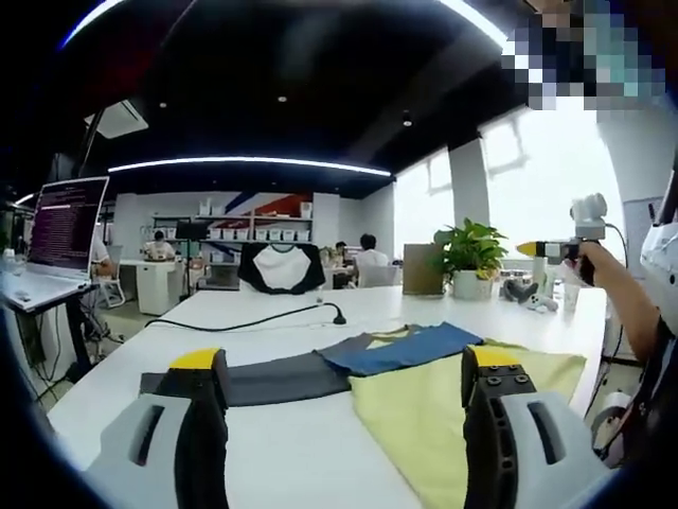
Would you say point (469,288) lies more than 50 centimetres from where the camera is? (yes/no)
Answer:
yes
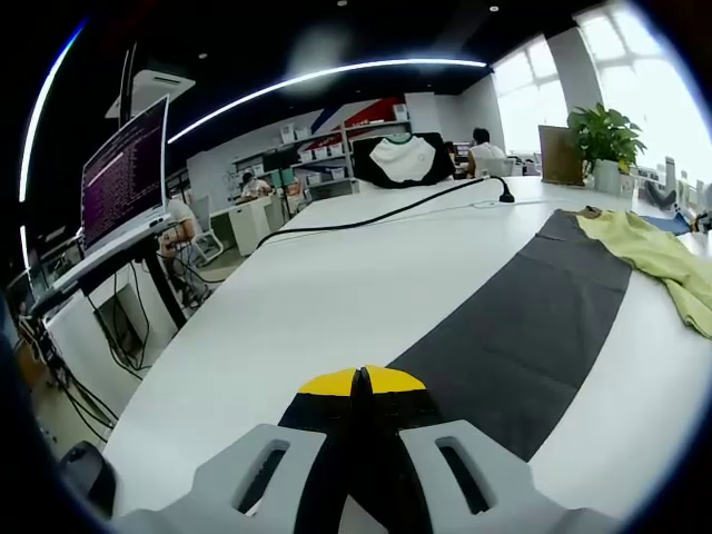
Would you say point (340,421) lies more than 4 centimetres from where the camera is? (yes/no)
Answer:
yes
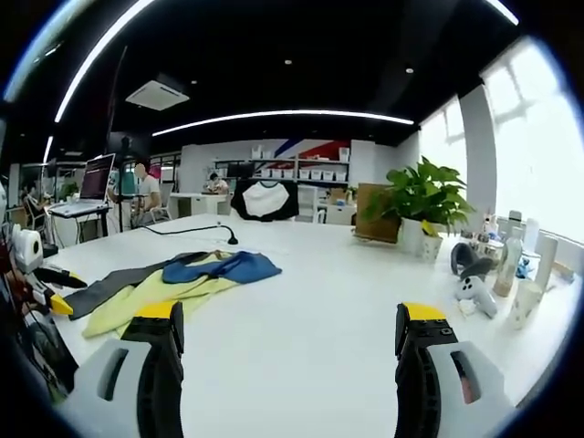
Would you say point (281,170) lies more than 300 centimetres from where the camera is? (yes/no)
Answer:
yes
